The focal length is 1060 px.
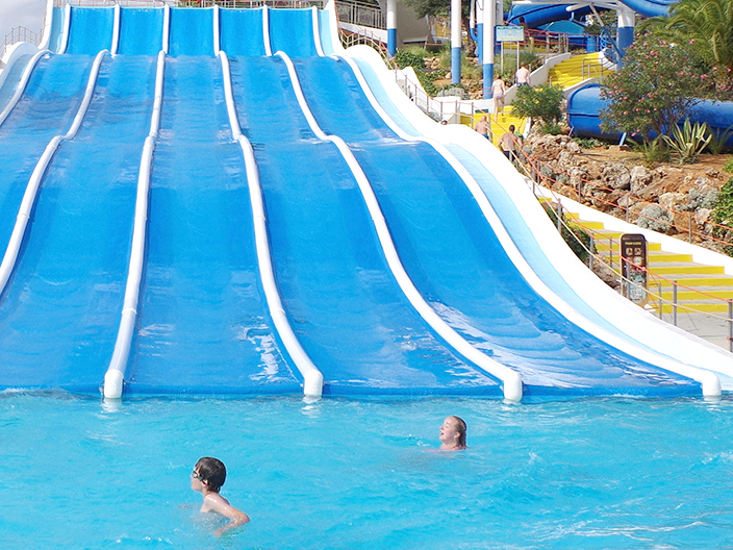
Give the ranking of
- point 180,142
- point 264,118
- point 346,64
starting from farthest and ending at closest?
point 346,64 → point 264,118 → point 180,142

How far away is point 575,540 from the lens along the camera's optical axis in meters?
7.98

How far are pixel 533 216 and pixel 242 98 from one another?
1141 cm

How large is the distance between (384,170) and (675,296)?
5.93 metres

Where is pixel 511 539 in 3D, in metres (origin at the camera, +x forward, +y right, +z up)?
(7.99, 0.98, -1.83)

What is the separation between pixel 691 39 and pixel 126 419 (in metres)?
18.2

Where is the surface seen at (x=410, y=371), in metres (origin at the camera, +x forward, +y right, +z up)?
(12.25, 0.45, -1.05)

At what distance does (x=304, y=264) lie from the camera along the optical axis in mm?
15239

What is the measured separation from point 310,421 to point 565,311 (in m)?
5.05

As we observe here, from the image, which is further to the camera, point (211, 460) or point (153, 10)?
point (153, 10)

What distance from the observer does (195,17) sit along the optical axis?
113 ft

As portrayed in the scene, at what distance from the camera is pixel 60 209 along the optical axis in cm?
1628

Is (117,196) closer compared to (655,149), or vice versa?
(117,196)

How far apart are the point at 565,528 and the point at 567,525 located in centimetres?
7

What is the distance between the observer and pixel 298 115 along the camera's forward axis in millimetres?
24879

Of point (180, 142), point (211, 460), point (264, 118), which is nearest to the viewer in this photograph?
point (211, 460)

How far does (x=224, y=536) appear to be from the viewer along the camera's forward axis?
25.0ft

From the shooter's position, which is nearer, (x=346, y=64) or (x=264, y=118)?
(x=264, y=118)

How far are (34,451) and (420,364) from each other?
4775 millimetres

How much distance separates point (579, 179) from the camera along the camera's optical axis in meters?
21.8

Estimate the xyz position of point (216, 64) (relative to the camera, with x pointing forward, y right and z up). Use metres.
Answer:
(29.26, -4.22, 5.94)

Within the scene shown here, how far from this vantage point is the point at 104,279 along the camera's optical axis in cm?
1431

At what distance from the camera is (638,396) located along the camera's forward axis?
12.1m
